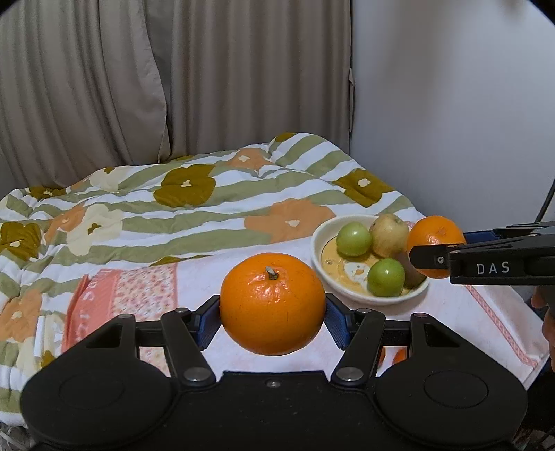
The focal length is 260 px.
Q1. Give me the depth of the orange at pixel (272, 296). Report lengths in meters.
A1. It's roughly 0.118 m from the lens.

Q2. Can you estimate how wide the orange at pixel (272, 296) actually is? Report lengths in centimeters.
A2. The orange at pixel (272, 296): about 5.4 cm.

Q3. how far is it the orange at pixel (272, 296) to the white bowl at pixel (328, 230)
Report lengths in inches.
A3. Estimated: 12.8 in.

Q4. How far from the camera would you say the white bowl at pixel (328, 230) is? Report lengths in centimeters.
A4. Roughly 42.6 cm from the viewpoint.

